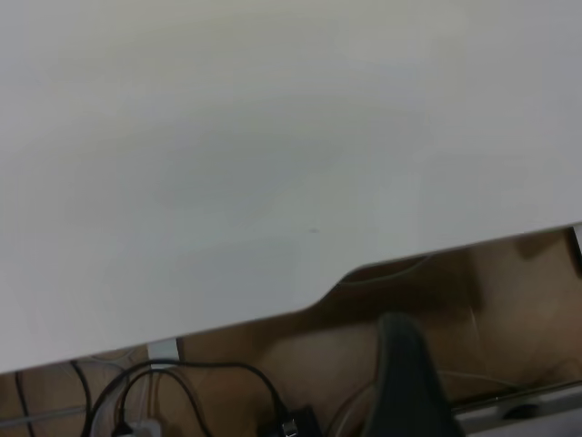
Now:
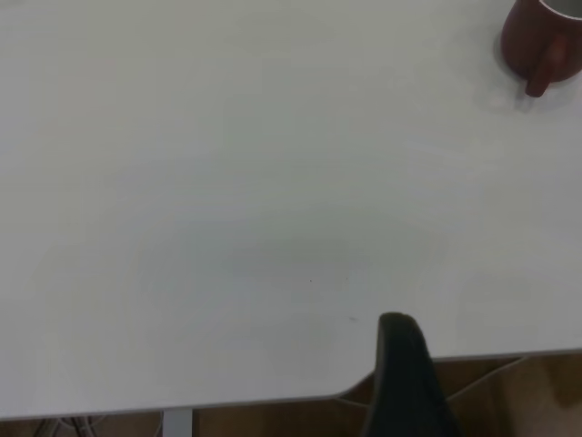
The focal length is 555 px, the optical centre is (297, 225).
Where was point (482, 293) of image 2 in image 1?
[445, 185]
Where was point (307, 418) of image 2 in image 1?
hidden
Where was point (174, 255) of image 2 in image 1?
[115, 184]
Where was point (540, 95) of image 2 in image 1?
out of view
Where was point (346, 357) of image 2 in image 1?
[312, 268]
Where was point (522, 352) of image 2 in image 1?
[488, 240]
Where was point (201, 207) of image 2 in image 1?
[136, 126]
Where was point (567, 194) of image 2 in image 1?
[529, 64]
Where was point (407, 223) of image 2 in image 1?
[363, 118]
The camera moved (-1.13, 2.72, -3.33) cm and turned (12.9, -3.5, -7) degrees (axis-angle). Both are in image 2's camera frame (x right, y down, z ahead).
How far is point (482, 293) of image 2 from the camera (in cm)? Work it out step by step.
Match in image 1: (445, 185)
Lens distortion: small
Without the rotation = (445, 185) rotated by (-12.9, 3.5, 7) degrees = (480, 332)
Parallax in y = 332 - 293 = 39 px
Pixels from centre = 332 - 225 = 107 px
Depth = (focal length * move down - pixels from centre * move ahead) / parallax = (555 * 2.72 - 107 * (-3.33)) / 39 = (1509.6 - (-356.31)) / 39 = 1865.91 / 39 = 47.8 cm
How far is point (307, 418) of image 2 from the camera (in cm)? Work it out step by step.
Match in image 1: hidden, so can't triangulate
Depth by eye ~ 114.7 cm
